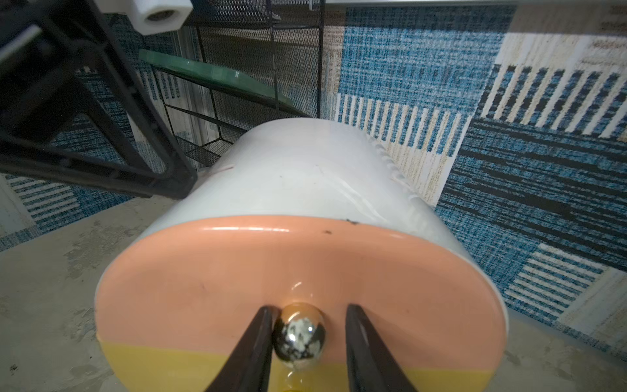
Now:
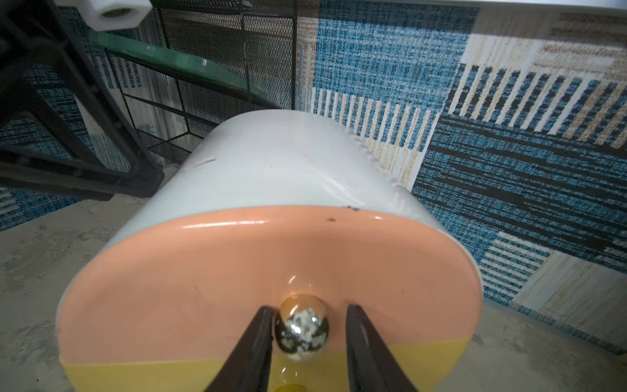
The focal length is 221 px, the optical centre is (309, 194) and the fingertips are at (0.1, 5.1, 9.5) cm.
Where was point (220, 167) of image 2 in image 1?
[237, 174]
